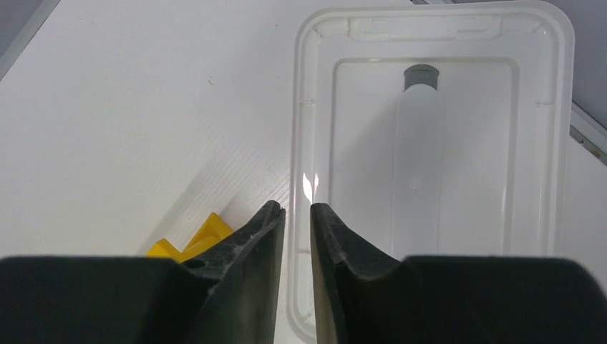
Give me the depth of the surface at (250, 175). It's about 292 millimeters away.
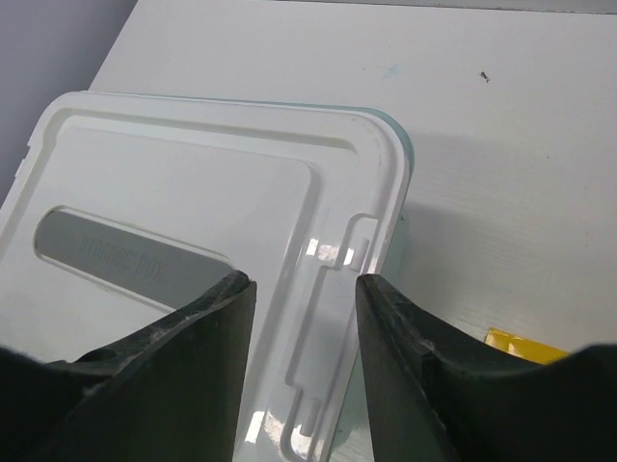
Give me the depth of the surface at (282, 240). It's about 207 millimeters away.
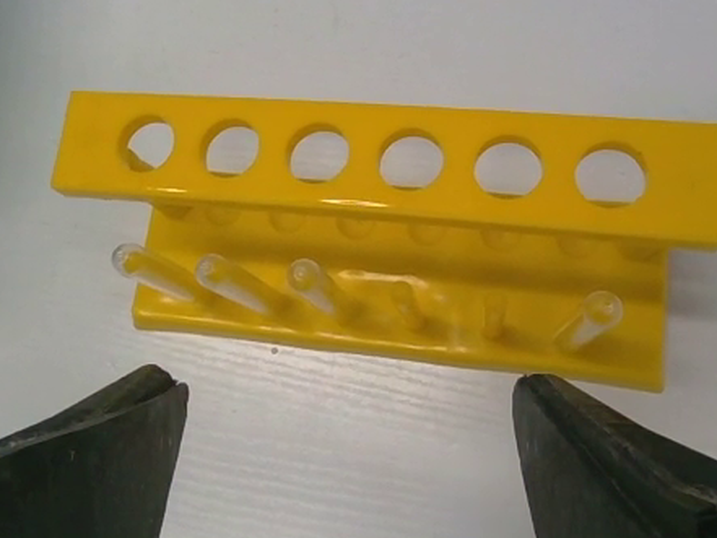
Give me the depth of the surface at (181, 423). It's about 152 millimeters away.
